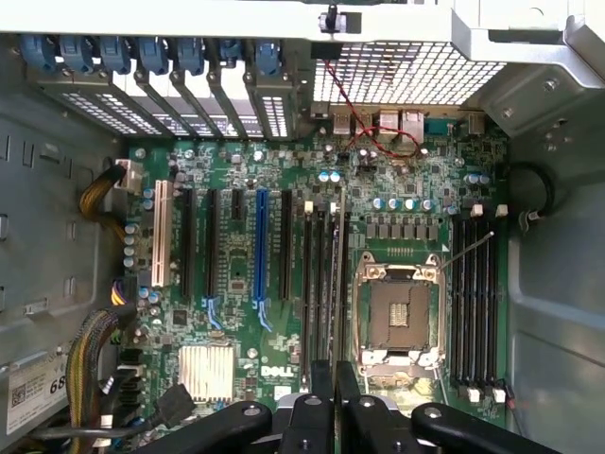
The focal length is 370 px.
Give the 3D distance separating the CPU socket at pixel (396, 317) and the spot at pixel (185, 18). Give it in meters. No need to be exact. About 0.26 m apart.
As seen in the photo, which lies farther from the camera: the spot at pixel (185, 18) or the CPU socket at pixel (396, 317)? That would be the CPU socket at pixel (396, 317).
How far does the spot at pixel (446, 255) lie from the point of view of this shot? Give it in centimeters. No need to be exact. I'd say 32 cm.
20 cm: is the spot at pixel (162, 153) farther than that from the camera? yep
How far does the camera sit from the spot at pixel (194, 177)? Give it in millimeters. That's 317 mm.
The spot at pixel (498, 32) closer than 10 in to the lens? yep
